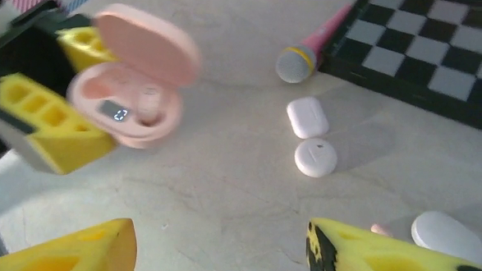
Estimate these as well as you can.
How much left-right adjustment before the fingers are lined up with the white case located at (449, 234), in millimetres? Tell me briefly.
About 223 mm to the right.
Work out how far left or right the pink case located at (133, 92) is from the claw. Give it in millimetres. Tell me briefly.
About 45 mm to the left.
How far should the fingers shift up or down, in the wrist frame, to be in line with the pink case located at (133, 92), in millimetres? Tell me briefly.
You need 8 mm up.
